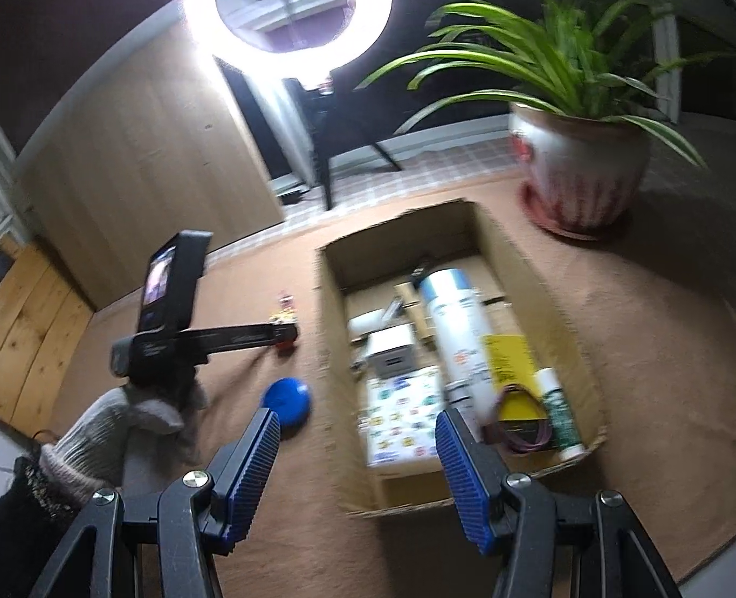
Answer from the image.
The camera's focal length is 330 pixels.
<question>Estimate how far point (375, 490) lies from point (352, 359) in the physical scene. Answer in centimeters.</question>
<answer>Approximately 12.2 cm</answer>
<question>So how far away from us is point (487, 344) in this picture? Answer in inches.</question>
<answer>Approximately 9.4 in</answer>
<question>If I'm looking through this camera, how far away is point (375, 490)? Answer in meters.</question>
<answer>Approximately 0.216 m</answer>
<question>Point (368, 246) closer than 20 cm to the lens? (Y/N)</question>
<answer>N</answer>
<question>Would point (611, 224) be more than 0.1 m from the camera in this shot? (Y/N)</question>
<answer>Y</answer>
